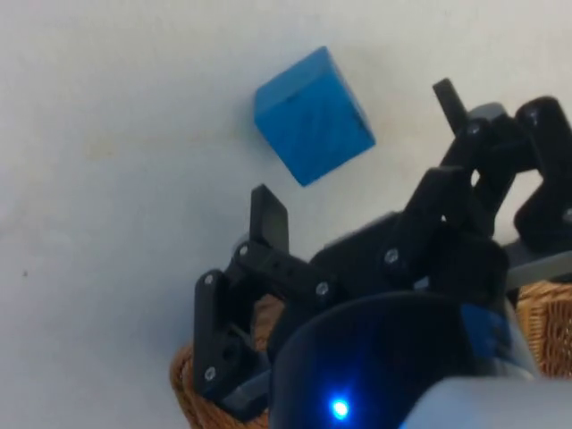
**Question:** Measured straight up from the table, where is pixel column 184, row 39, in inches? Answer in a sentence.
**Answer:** Pixel column 184, row 39 is 0.0 in above the table.

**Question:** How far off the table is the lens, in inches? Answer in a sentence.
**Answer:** The camera is 12.6 in above the table.

